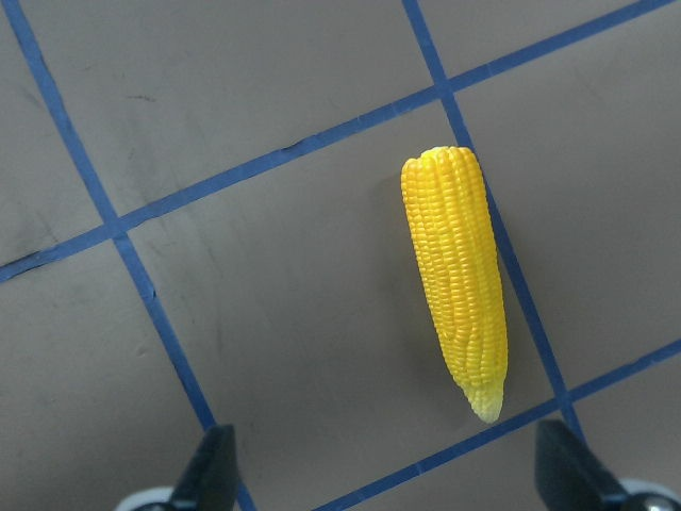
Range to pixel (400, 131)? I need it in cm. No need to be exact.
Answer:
34 centimetres
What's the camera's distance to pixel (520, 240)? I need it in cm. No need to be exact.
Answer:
35 centimetres
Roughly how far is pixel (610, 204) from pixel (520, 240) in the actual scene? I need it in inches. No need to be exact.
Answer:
3 inches
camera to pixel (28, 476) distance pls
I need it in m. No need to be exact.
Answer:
0.34 metres
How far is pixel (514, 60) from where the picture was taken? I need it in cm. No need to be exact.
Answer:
34 centimetres
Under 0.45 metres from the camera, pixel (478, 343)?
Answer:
yep
